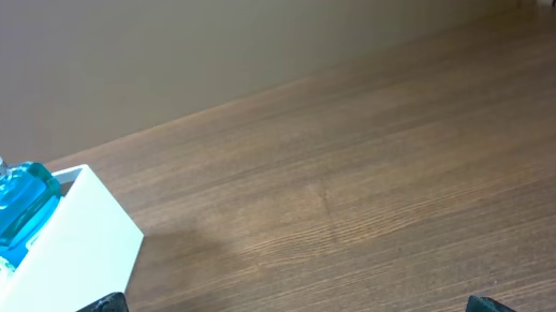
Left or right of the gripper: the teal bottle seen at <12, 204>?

Left, that's it.

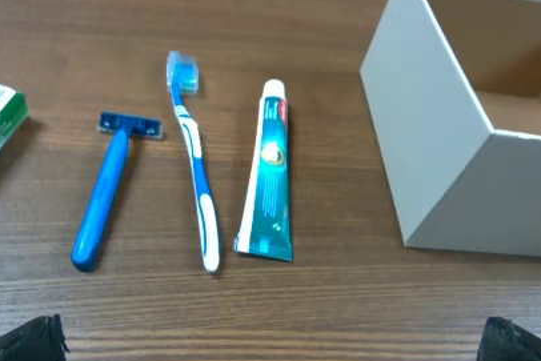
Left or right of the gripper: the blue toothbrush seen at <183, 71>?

Left, that's it.

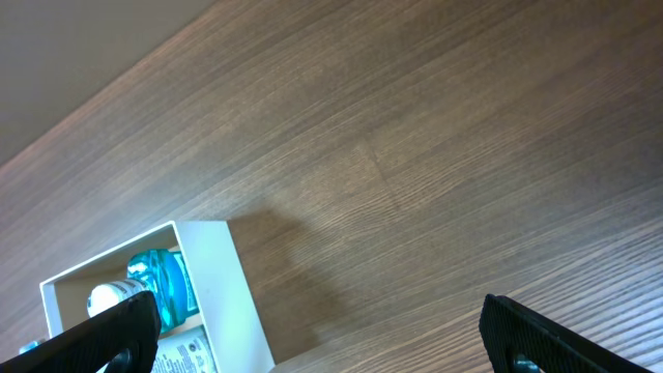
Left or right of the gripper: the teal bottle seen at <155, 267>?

Left, that's it.

